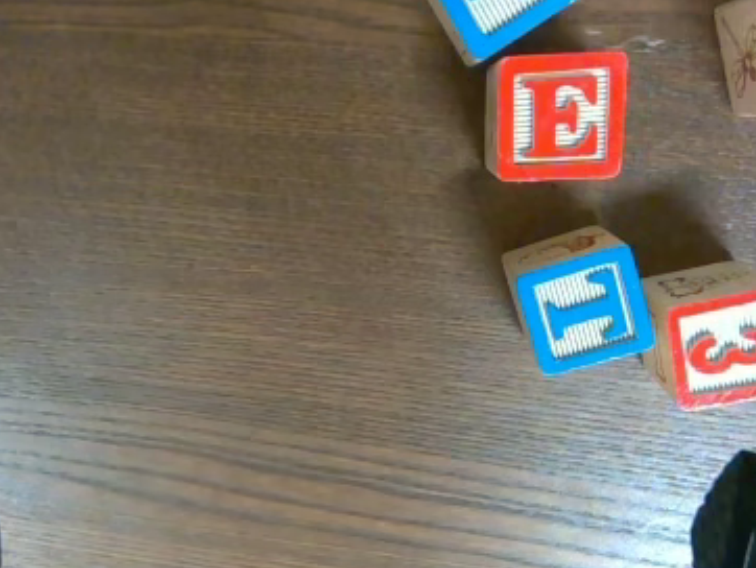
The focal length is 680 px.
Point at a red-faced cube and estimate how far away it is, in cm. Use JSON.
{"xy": [556, 113], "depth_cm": 16.6}
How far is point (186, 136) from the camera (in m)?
0.210
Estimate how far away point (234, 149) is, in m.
0.209
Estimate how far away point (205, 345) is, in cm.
22.8
